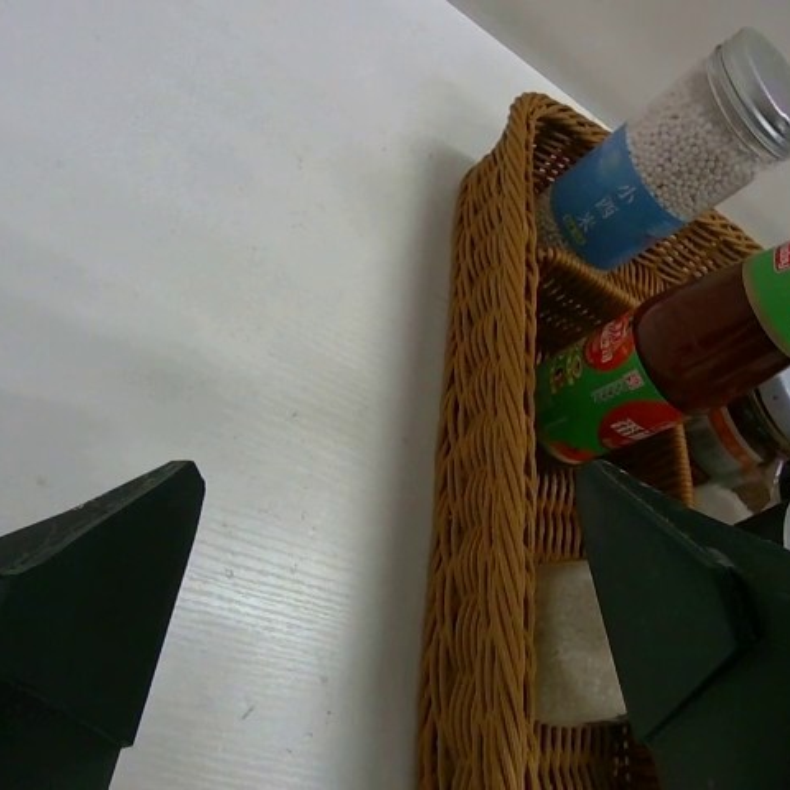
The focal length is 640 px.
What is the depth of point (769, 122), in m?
0.262
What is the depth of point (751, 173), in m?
0.285
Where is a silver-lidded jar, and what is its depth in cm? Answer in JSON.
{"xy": [738, 116], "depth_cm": 26.4}
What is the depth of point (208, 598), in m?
0.217
